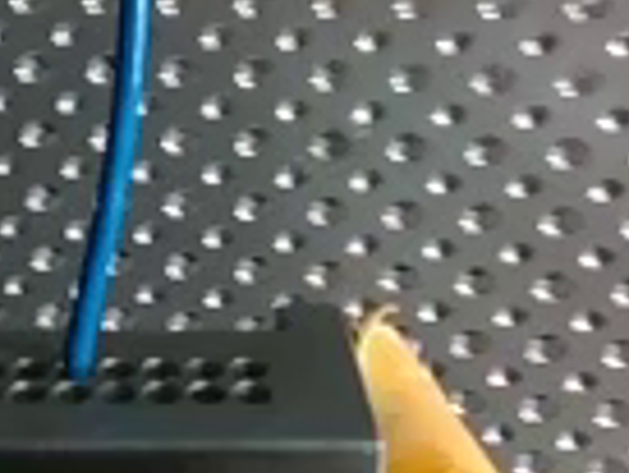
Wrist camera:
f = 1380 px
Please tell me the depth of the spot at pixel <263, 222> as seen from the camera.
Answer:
The depth is 0.385 meters.
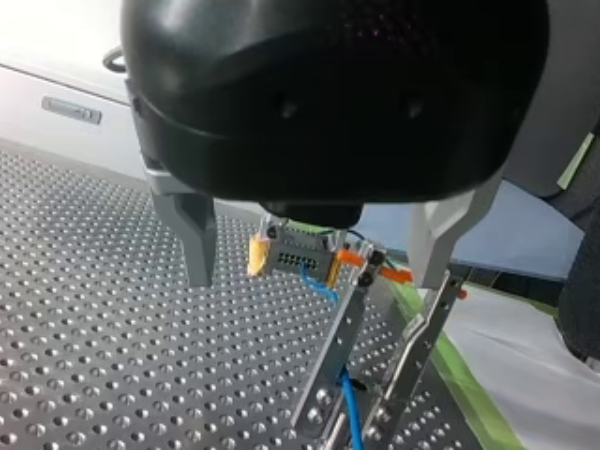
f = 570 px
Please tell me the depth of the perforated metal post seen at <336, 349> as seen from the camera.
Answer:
The depth is 0.169 meters.
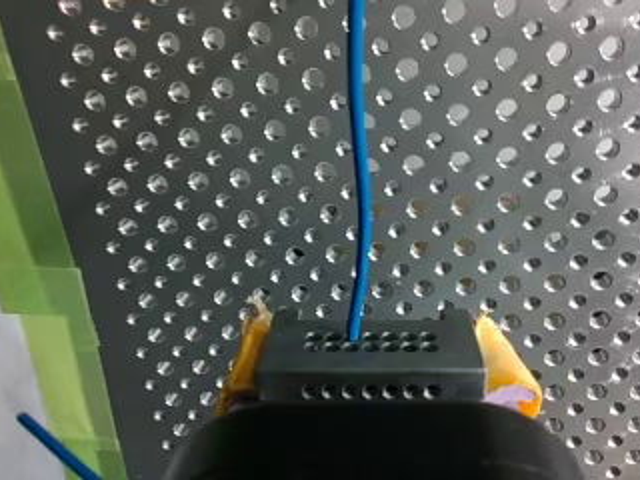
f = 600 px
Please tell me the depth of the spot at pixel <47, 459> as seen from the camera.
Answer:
The depth is 0.368 meters.
